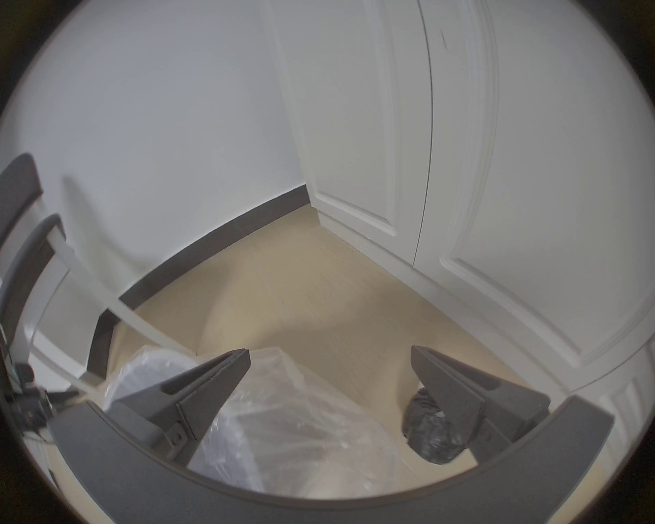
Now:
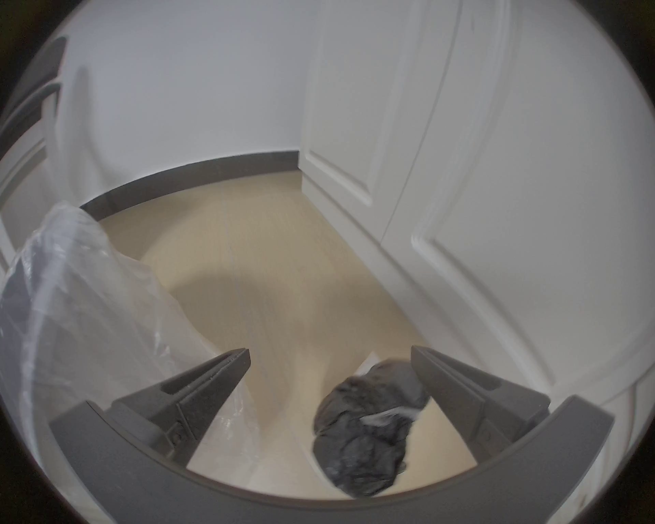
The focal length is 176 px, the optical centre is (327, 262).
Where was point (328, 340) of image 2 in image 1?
[392, 360]
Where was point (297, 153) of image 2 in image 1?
[305, 189]
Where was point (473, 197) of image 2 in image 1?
[486, 222]
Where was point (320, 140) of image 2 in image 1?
[326, 181]
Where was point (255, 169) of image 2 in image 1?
[271, 216]
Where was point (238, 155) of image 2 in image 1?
[252, 208]
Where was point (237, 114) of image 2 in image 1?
[237, 173]
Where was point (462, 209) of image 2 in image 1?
[478, 232]
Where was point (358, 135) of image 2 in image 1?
[365, 175]
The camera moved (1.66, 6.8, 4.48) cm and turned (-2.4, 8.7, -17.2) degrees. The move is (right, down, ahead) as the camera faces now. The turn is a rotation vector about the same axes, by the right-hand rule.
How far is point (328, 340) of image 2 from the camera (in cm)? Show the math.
Same point in image 1: (392, 360)
Lens distortion: too large to triangulate
Estimated depth ≈ 26.8 cm
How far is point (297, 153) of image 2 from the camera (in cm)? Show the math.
Same point in image 1: (305, 189)
Lens distortion: too large to triangulate
Estimated depth ≈ 66.7 cm
